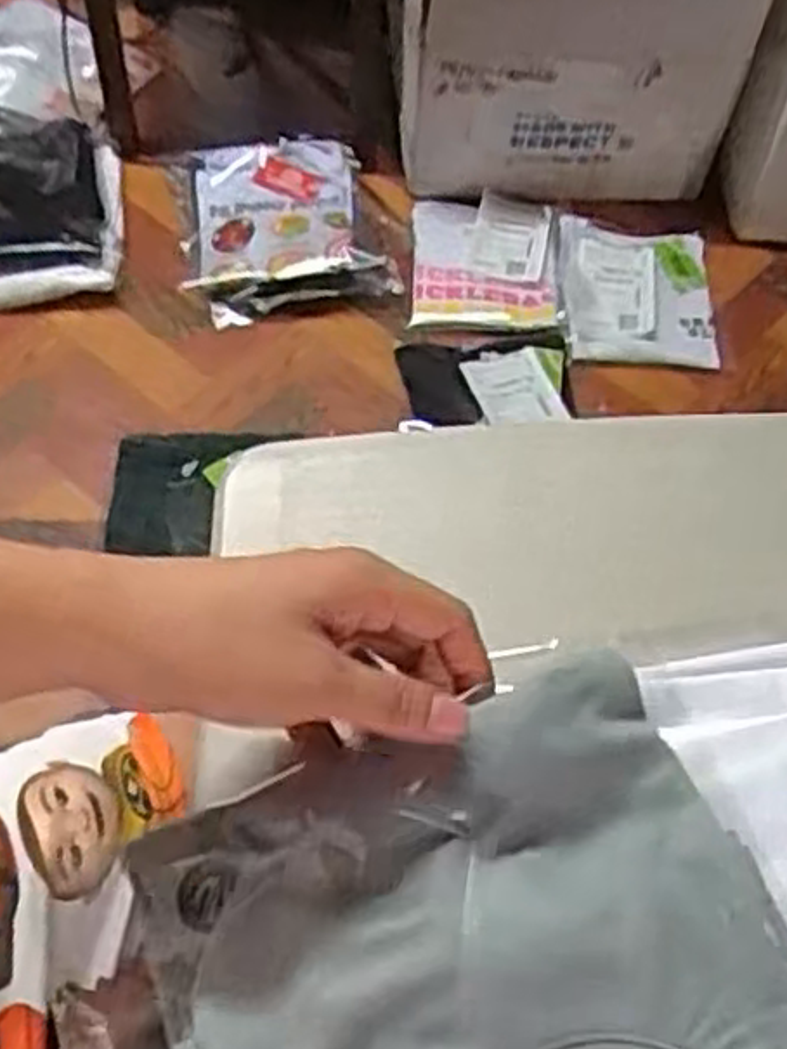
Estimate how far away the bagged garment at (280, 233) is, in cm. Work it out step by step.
Edge pixels: (182, 284), (402, 285)
Physical size: about 28.3 cm
Apparent size = sqrt((402 - 182)^2 + (285 - 284)^2) = 220 px
Focal length: about 1130 px
Depth = focal length * physical size / apparent size = 1130 * 28.3 / 220 = 145.4 cm
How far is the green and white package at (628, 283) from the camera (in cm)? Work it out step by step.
Edge pixels: (559, 294), (710, 295)
Physical size: about 19.7 cm
Apparent size = sqrt((710 - 559)^2 + (295 - 294)^2) = 151 px
Depth = focal length * physical size / apparent size = 1130 * 19.7 / 151 = 147.4 cm
